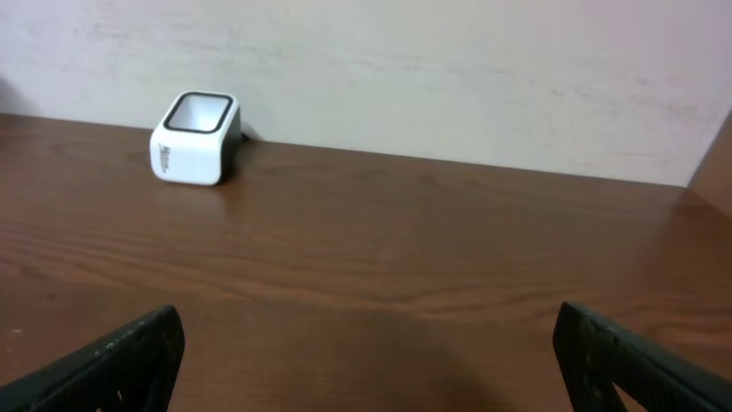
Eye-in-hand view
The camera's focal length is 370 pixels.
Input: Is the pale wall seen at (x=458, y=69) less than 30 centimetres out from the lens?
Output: No.
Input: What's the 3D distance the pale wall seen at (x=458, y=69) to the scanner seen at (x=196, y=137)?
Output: 36.3 centimetres.
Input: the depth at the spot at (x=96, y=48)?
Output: 53.6 centimetres.
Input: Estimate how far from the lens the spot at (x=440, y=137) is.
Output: 58.0 centimetres.
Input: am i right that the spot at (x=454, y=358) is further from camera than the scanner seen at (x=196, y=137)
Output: No.
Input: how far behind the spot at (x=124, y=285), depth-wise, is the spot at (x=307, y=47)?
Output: 20.7 centimetres.
